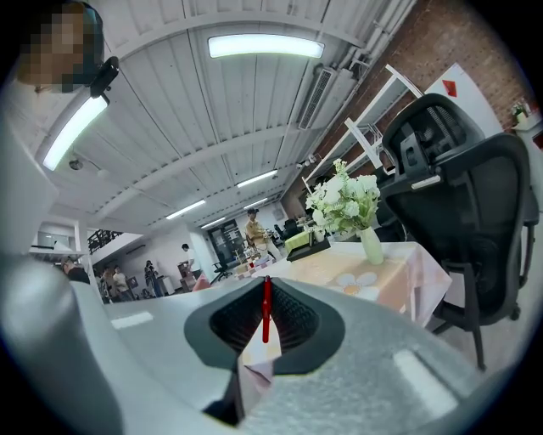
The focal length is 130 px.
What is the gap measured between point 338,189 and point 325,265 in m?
0.372

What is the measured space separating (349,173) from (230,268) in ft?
16.832

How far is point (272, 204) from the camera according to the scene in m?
5.179

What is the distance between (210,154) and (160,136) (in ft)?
2.954

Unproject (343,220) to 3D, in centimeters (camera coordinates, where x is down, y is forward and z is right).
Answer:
(1.7, 34.7, 21.6)

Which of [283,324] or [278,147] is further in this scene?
[278,147]

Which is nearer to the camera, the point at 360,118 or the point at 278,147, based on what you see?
the point at 360,118

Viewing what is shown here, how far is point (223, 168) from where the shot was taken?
2965 millimetres

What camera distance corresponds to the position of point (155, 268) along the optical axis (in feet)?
12.497

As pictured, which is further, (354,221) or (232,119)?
(232,119)

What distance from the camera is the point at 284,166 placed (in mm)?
4348

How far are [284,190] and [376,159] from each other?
412.2cm

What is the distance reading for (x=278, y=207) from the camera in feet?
17.159

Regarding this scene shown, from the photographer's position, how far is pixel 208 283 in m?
1.283

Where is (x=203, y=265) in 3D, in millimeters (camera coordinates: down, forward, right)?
(1946, 4391, -2551)

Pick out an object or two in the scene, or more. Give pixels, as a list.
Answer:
- red shaft (267, 308)

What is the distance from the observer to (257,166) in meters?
3.591

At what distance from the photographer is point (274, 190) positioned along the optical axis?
17.181 feet
